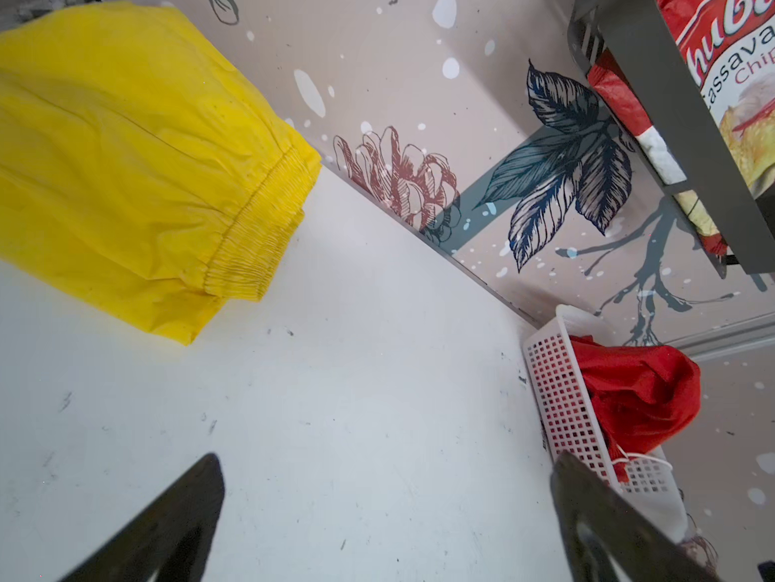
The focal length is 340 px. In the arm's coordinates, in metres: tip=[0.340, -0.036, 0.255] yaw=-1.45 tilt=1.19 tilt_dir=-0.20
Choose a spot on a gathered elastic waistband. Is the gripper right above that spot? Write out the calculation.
Gathered elastic waistband: at (260, 231)
Spot straight below the gripper: (173, 507)
Offset right in the picture ≈ 0.001 m
Offset up in the picture ≈ 0.224 m
Picture right, in the arm's axes = (cos(yaw), sin(yaw)) = (cos(-1.45), sin(-1.45)) = (0.121, -0.993)
Picture up, in the arm's axes = (-sin(yaw), cos(yaw)) = (0.993, 0.121)
Move = offset right × picture right + offset up × picture up = 0.001 × (0.121, -0.993) + 0.224 × (0.993, 0.121) = (0.223, 0.026) m
New position = tip + move = (0.340, -0.036) + (0.223, 0.026) = (0.563, -0.010) m
Length of the move = √(0.223² + 0.026²) = 0.225 m
Lined up (within 0.02 m)? 0.225 ≥ 0.02, so no
